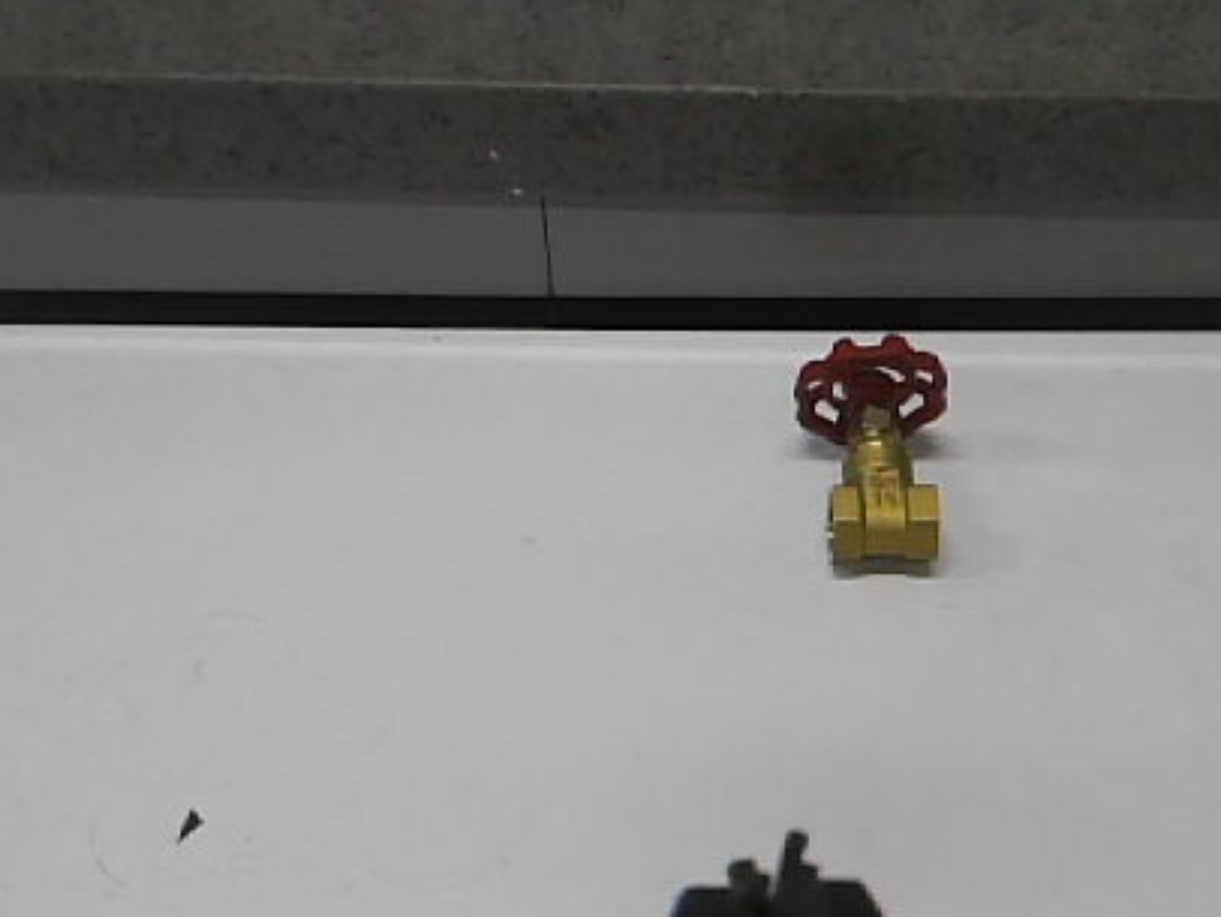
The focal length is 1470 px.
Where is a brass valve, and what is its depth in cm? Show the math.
Location: (864, 395)
Opposite edges: (872, 347), (872, 563)
Size in pixels = 563 − 347 = 216 px
Physical size ≈ 7.3 cm
Distance = focal length × physical size ÷ size in pixels = 1470 × 7.3 ÷ 216 = 49.7 cm
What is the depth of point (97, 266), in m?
0.545
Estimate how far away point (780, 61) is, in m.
0.502
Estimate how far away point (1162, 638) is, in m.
0.459
